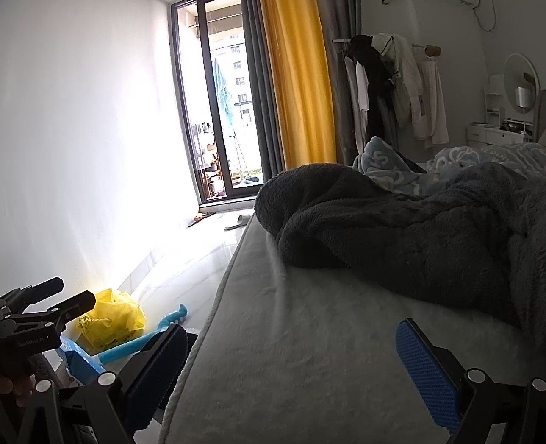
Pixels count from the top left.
Q1. Distance from camera: which is greater, the rumpled dark grey fleece blanket located at column 440, row 233 or the spot at column 451, row 83?
A1. Measured from the camera, the farther of the rumpled dark grey fleece blanket located at column 440, row 233 and the spot at column 451, row 83 is the spot at column 451, row 83.

Q2. I need to know which of the spot at column 360, row 244 and the spot at column 244, row 52 is farther from the camera.
A2. Comparing how far the spot at column 360, row 244 and the spot at column 244, row 52 are from the camera, the farther is the spot at column 244, row 52.

Q3. Camera distance of the spot at column 200, row 205, in inches?
A3. The spot at column 200, row 205 has a depth from the camera of 100.1 inches.

Q4. What is the depth value of the spot at column 402, row 48, in inches?
A4. From where the picture was taken, the spot at column 402, row 48 is about 60.2 inches away.

Q5. Please tell me the depth of the spot at column 485, row 249 as seen from the camera. Measure in inches.
A5. From the viewpoint of this photo, the spot at column 485, row 249 is 11.8 inches away.

Q6. Estimate, in the real 3D scene, the distance from the spot at column 360, row 244 to the rumpled dark grey fleece blanket located at column 440, row 233. Measure in inches.
A6. As the crow flies, the spot at column 360, row 244 to the rumpled dark grey fleece blanket located at column 440, row 233 is 5.5 inches.

Q7. Checking: how far is the spot at column 291, row 192 from my camera right now, in inches?
A7. In this image, the depth of the spot at column 291, row 192 is roughly 20.5 inches.

